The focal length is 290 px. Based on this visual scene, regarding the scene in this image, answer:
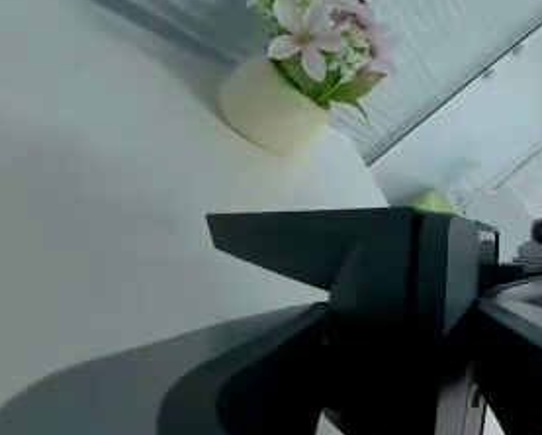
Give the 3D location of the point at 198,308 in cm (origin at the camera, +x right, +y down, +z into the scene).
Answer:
(-4.5, 5.5, 19.5)

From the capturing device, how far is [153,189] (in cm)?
22.1

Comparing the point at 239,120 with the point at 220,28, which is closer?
the point at 239,120

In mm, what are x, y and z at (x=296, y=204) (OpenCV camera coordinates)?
(26, -13, 317)

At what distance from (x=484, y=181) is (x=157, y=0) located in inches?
56.92

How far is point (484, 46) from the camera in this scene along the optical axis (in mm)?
420

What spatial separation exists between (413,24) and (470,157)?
0.683 meters

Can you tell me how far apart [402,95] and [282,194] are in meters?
0.387

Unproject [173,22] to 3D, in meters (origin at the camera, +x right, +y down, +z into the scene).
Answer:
(-0.135, -0.220, 0.330)

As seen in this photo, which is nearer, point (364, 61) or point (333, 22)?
point (333, 22)

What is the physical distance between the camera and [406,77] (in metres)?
0.478

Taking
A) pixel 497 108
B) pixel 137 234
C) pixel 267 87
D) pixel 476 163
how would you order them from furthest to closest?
pixel 476 163
pixel 497 108
pixel 267 87
pixel 137 234

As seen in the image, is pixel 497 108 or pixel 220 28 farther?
pixel 497 108

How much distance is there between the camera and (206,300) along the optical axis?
0.201 m

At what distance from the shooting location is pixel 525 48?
41.5 centimetres

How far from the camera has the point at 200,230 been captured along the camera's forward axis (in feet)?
0.751

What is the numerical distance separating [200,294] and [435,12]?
19.88 inches

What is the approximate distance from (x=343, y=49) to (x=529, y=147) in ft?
4.594

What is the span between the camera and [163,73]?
29.3 centimetres

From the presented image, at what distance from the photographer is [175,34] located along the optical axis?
1.119 feet

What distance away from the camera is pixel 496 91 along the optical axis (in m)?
0.542

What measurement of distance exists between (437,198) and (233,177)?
3.125ft

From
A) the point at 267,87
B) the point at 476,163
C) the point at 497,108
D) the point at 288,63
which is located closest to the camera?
the point at 288,63
